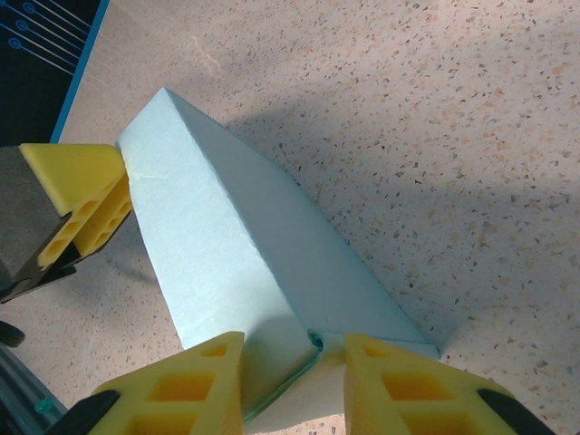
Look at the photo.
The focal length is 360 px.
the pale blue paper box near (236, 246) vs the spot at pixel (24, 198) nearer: the pale blue paper box near (236, 246)
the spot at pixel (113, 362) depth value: 31.2 cm
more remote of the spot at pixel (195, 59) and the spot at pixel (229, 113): the spot at pixel (195, 59)
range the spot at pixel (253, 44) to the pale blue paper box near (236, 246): 27.1 cm
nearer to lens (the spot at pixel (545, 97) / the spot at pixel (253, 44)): the spot at pixel (545, 97)
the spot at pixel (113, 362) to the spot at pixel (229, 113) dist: 24.4 cm
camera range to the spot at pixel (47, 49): 66.2 cm
